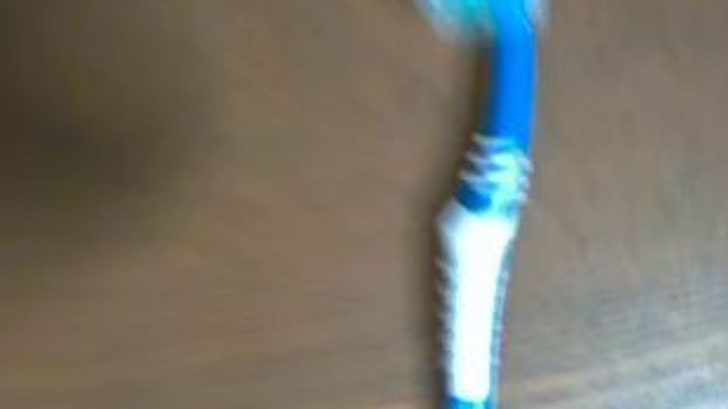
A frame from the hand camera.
I want to know how far the spot at (x=317, y=206) is from the camera. Measure in centimetres. -> Around 15.6 cm.
Along the viewing direction, how far away is the spot at (x=511, y=282)? Measure in centimetres. -> Around 15.8 cm.
how far away is the spot at (x=677, y=55) from the camera in this shot
Measure in centimetres. -> Around 15.5 cm.
What's the camera's distance to the spot at (x=651, y=296)? Measure in centimetres. -> Around 15.9 cm.
So how far away from us is the spot at (x=511, y=315) in this picture? Measure in centimetres. -> Around 15.9 cm.
What's the distance to the spot at (x=76, y=202) from the camera position? Measure in centimetres. -> Around 15.5 cm.
Please report the distance between the lens and the spot at (x=464, y=221). Measure in centimetres. -> Around 15.6 cm.
Can you estimate how far the spot at (x=677, y=55) is from the spot at (x=651, y=296)? Measure in centimetres. -> Around 4.9 cm.
